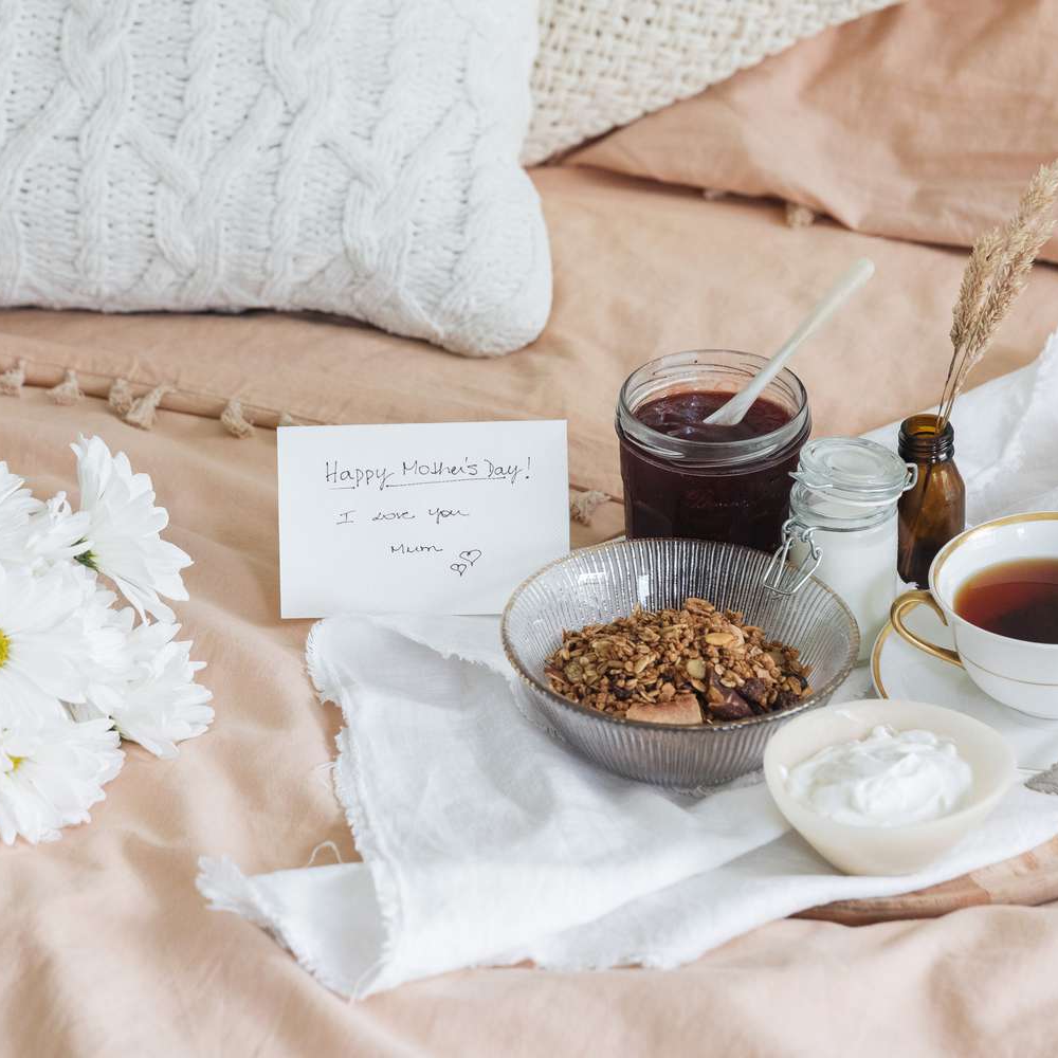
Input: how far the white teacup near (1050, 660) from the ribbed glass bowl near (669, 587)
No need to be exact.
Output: 18 centimeters.
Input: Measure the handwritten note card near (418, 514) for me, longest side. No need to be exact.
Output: 13 centimeters.
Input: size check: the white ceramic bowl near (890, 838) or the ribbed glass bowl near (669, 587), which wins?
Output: The ribbed glass bowl.
